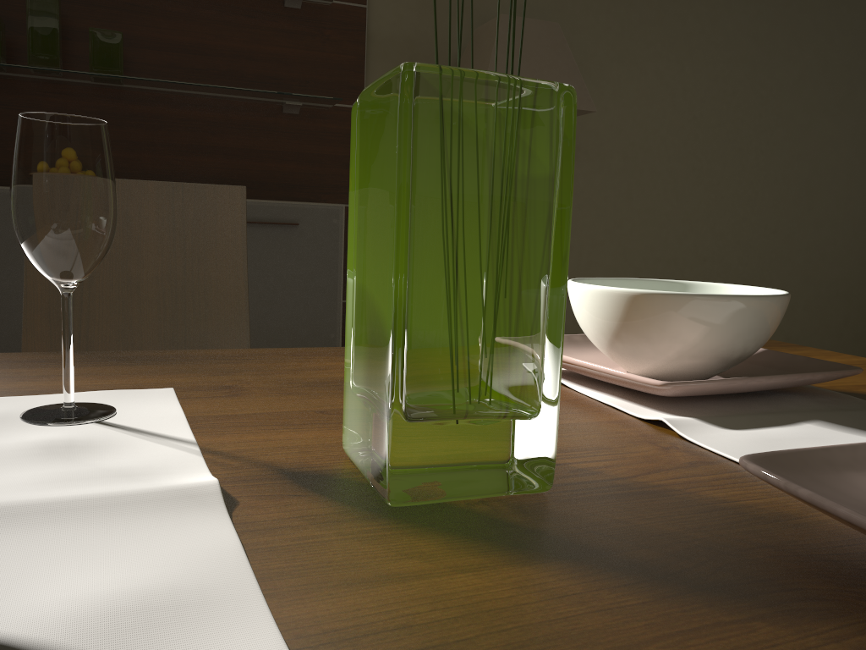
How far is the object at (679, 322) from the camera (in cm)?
83.3
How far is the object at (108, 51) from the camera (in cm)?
264.2
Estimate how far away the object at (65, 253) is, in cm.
58.8
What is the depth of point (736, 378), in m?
0.822
